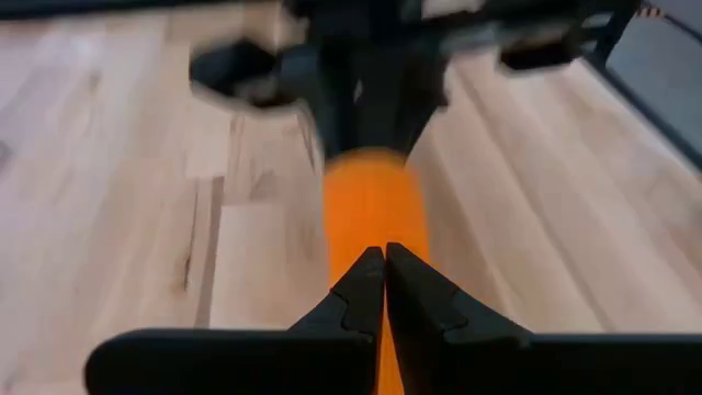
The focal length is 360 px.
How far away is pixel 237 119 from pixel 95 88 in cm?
16.9

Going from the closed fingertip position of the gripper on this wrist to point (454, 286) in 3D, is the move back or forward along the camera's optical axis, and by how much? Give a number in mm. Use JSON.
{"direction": "back", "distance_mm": 33}

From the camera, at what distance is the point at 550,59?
0.16 meters

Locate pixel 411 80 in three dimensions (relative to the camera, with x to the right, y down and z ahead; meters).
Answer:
(0.025, -0.052, 0.153)

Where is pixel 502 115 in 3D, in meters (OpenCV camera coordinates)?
(0.137, -0.078, 0.325)

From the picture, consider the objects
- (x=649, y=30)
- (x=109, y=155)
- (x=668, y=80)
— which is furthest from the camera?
(x=649, y=30)

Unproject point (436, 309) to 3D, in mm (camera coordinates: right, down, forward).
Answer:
(15, 20, 66)

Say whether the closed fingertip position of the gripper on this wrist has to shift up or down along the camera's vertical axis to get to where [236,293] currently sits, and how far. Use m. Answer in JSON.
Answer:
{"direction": "down", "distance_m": 0.038}

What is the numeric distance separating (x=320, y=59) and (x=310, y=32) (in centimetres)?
1.7

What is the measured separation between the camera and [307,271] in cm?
22.9

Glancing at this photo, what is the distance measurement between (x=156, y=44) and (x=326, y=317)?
47.5cm

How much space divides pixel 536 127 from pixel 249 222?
25.6 cm

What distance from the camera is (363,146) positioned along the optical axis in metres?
0.15

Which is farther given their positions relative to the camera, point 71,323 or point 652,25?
point 652,25

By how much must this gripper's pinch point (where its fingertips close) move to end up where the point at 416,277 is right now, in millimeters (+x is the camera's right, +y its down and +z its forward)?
(4, -2, -28)

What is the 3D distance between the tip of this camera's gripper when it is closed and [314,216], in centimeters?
15.2

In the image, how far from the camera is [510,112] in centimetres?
32.7

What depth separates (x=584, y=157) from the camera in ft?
0.95

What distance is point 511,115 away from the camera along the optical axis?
32.4 cm

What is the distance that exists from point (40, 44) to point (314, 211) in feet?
1.43

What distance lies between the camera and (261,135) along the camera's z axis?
0.31 metres

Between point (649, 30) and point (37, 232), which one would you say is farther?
point (649, 30)

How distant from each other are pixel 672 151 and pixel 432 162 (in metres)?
0.20

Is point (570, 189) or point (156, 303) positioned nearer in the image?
point (156, 303)

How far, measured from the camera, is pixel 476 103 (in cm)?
33.6

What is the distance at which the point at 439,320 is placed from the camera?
0.206 ft

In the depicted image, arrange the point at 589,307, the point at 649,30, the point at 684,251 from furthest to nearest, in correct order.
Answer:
the point at 649,30 > the point at 684,251 > the point at 589,307
